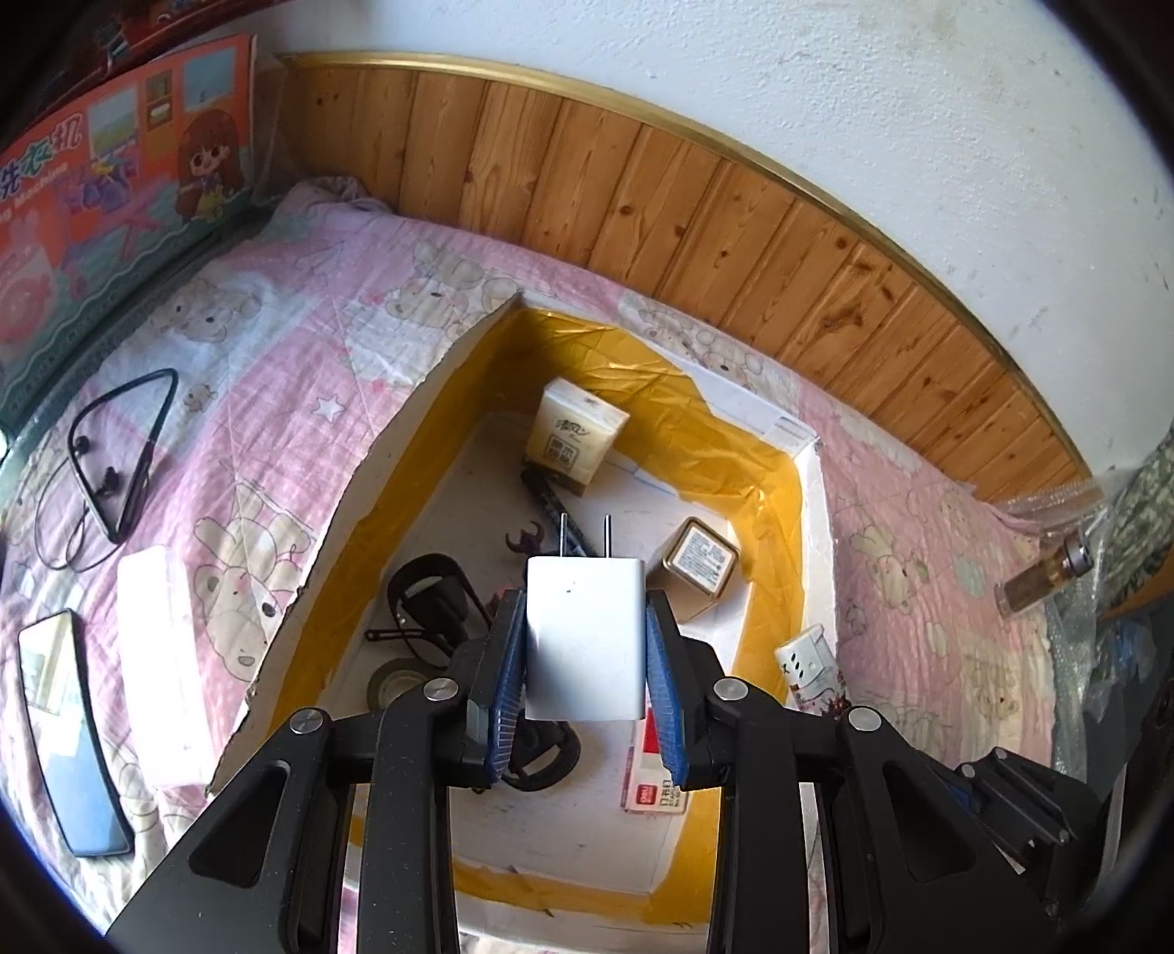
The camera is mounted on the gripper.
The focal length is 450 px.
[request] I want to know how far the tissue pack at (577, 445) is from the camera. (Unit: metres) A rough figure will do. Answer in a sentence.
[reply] From the viewpoint of this photo, the tissue pack at (577, 445) is 0.30 m away.
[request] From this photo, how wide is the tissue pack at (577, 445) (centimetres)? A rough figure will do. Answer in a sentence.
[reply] Side to side, the width of the tissue pack at (577, 445) is about 5 cm.
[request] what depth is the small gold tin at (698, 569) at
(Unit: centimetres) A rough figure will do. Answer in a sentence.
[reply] In this image, the depth of the small gold tin at (698, 569) is roughly 27 cm.
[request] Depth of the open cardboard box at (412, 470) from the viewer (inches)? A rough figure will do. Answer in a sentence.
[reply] The open cardboard box at (412, 470) sits 9 in from the camera.
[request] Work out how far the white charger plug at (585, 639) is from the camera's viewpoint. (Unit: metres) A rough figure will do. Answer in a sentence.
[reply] The white charger plug at (585, 639) lies at roughly 0.11 m from the camera.
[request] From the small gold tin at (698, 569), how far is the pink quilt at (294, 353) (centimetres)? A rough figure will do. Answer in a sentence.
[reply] The Euclidean distance from the small gold tin at (698, 569) to the pink quilt at (294, 353) measures 37 cm.
